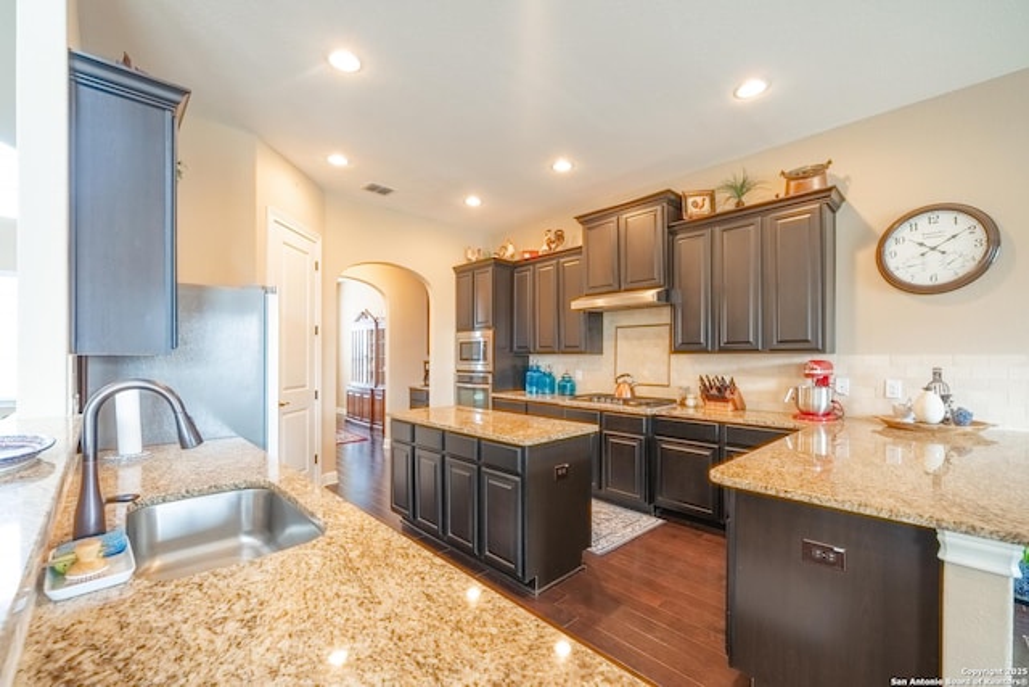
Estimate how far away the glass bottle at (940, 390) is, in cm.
254.3
